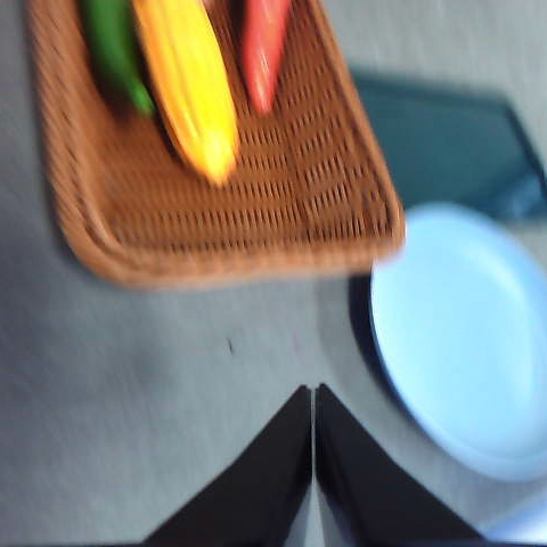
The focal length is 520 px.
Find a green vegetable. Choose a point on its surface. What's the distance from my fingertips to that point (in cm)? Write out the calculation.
Where the fingertips would meet: at (318, 398), depth ~ 12.3 cm
Green vegetable: at (115, 51), depth ~ 31.0 cm
Forward = object depth - fingertip depth = 31.0 - 12.3 = 18.7 cm
Right of the fingertips ~ -11.9 cm
Down from the fingertips ~ -16.2 cm
Distance = sqrt(forward**2 + right**2 + down**2) = sqrt(18.7**2 + (-11.9)**2 + (-16.2)**2) = 27.5 cm
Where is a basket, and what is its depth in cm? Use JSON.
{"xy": [227, 194], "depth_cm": 33.6}
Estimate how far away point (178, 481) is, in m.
0.262
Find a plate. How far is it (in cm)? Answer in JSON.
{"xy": [476, 343], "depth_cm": 40.8}
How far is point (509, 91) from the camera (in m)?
0.608
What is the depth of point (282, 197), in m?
0.357
